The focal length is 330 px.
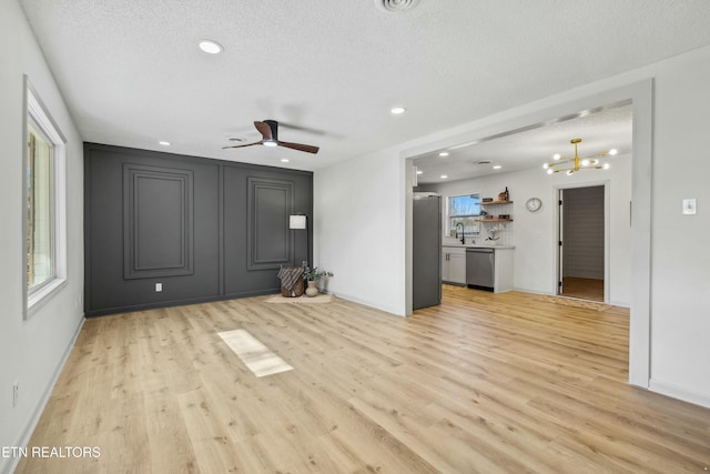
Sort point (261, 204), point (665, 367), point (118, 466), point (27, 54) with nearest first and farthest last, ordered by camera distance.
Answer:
point (118, 466) < point (27, 54) < point (665, 367) < point (261, 204)

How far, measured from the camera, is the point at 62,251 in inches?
129

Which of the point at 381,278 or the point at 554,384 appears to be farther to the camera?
the point at 381,278

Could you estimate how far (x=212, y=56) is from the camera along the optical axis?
243cm

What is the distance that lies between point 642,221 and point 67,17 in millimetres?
4224

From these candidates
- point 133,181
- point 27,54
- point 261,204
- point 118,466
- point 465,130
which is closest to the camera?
point 118,466

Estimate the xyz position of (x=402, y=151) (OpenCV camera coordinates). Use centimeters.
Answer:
(69, -124, 477)

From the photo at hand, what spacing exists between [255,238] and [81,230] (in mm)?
2560

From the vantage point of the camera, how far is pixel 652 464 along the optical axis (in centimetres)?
171

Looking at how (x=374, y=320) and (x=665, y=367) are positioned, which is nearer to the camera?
(x=665, y=367)

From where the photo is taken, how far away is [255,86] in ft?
9.57

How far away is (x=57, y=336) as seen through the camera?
9.46 ft

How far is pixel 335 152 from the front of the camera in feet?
17.5

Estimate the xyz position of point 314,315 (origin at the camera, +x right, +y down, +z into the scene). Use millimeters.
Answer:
(-596, 1160, 4832)

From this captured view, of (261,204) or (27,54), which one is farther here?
(261,204)

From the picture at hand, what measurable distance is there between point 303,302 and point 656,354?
4.53m

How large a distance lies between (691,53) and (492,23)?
61.9 inches

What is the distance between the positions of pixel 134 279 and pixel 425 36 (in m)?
5.29

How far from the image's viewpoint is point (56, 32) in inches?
84.4

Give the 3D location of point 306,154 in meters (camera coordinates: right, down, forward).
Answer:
(-0.80, -1.37, 5.46)

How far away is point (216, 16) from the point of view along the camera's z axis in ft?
6.52

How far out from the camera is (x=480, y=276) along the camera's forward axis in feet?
22.9

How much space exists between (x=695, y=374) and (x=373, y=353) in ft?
8.01
